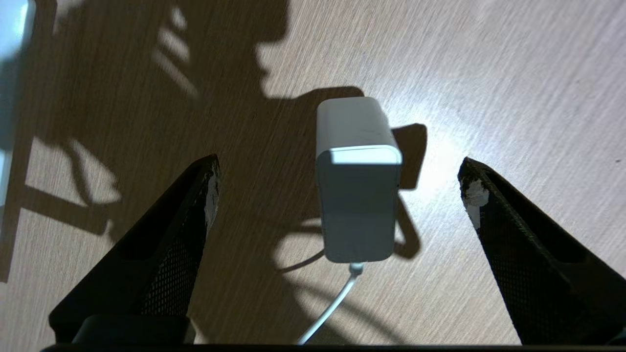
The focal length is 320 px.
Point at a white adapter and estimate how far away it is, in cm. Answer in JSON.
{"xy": [359, 155], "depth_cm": 10.0}
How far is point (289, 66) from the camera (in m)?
0.147
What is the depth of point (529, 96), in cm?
14.3
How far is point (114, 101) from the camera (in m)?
0.157
